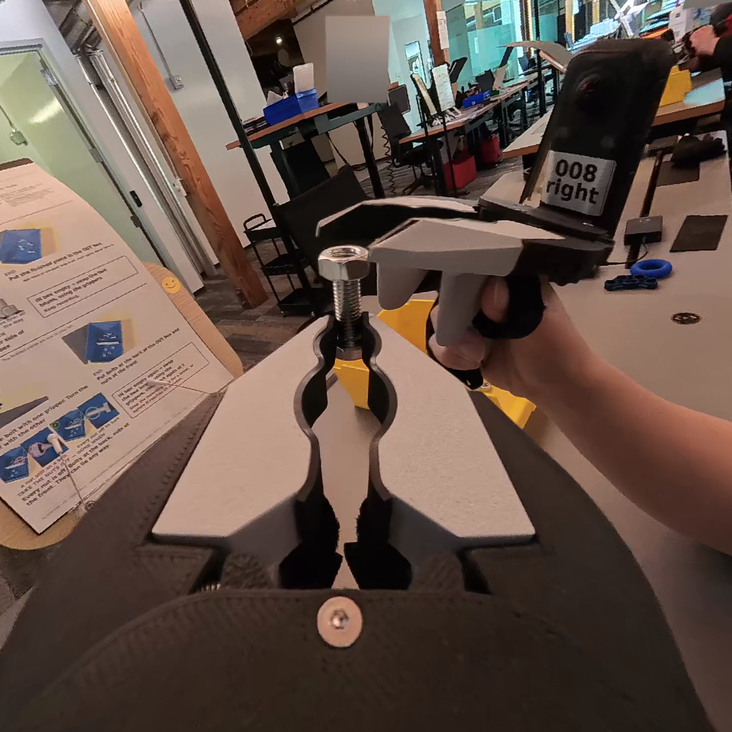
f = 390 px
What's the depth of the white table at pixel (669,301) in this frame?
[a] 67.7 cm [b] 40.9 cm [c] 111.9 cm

[a] 67.7 cm

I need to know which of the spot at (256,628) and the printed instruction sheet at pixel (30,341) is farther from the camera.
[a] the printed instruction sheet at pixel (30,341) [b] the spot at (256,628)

[a] the printed instruction sheet at pixel (30,341)

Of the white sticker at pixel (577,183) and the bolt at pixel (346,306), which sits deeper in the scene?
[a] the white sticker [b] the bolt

[a] the white sticker

